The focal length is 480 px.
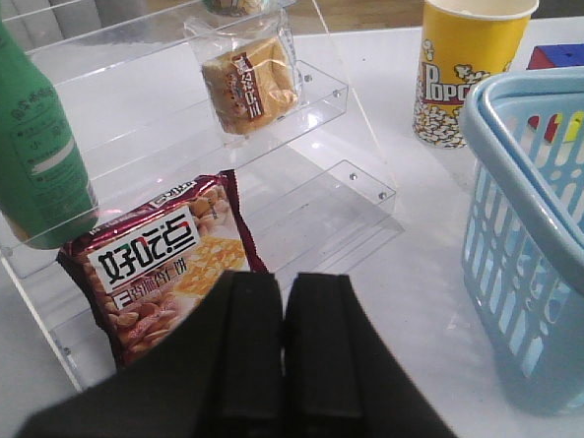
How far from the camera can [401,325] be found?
0.440 meters

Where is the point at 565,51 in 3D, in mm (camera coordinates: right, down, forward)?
(343, -210, 605)

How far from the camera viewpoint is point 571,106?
39.2 cm

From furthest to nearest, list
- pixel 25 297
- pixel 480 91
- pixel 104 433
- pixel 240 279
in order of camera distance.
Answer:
pixel 480 91 → pixel 25 297 → pixel 240 279 → pixel 104 433

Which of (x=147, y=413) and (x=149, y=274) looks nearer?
(x=147, y=413)

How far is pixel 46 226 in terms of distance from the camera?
13.86 inches

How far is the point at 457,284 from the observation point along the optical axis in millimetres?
470

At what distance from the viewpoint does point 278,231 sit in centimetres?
52.3

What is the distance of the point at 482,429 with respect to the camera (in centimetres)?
37.5

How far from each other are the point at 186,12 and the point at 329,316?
1.261 ft

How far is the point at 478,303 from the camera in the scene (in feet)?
1.451

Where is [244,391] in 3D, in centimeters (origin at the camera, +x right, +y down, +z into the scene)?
(-0.7, 2.7, 7.7)

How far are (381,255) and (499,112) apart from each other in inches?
7.17

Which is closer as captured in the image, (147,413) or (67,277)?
(147,413)

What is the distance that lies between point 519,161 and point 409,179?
27.7 cm

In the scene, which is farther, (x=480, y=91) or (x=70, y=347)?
(x=70, y=347)

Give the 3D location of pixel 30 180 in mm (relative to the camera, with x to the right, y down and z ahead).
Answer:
(-176, -26, 325)

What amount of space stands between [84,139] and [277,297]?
2.053ft

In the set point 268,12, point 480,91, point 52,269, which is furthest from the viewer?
point 52,269

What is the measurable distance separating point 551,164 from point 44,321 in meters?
0.475

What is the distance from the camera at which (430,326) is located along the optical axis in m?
0.438

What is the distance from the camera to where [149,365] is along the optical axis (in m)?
0.077

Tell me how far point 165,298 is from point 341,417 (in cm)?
33.0
